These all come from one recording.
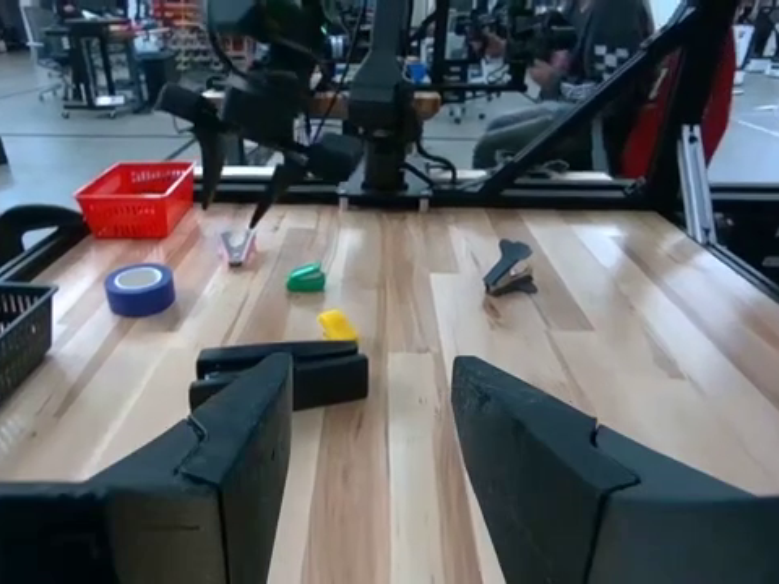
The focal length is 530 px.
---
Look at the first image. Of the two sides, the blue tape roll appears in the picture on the left.
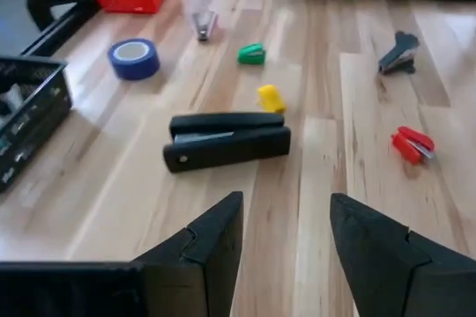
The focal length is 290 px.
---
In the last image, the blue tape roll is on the left.
